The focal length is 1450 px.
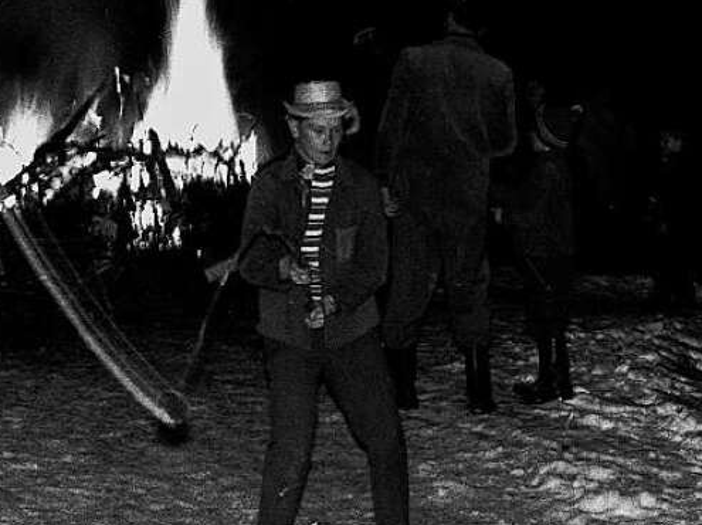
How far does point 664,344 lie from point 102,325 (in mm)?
5237

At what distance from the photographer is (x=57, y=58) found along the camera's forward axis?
2664cm

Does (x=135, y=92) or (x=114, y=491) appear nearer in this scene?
(x=114, y=491)

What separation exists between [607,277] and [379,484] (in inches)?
473

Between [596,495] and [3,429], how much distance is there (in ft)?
12.6

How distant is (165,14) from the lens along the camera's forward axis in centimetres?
2794

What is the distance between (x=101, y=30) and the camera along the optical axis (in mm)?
27447

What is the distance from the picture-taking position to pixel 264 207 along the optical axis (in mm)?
6358

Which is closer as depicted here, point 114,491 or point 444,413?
point 114,491

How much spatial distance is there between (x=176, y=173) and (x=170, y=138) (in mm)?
4731

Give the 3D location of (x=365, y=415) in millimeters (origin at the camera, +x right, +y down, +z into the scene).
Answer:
(61, 664, 6305)

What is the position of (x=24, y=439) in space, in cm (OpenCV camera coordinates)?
(-210, 114, 916)

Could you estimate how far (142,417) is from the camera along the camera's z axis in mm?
10013

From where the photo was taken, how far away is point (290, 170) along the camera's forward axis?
6.41 meters

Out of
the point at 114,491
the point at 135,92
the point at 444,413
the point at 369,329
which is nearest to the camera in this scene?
the point at 369,329

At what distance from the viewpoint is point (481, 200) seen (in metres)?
9.18

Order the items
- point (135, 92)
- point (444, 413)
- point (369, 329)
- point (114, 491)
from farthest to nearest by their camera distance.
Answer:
1. point (135, 92)
2. point (444, 413)
3. point (114, 491)
4. point (369, 329)

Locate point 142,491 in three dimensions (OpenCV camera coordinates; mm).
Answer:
(-1193, 1313, 8192)

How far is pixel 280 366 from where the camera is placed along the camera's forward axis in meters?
6.26

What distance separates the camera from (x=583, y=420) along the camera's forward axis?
9.70 meters

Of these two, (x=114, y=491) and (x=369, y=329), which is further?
(x=114, y=491)

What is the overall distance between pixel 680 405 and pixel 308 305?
181 inches

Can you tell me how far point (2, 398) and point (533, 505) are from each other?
13.6 feet
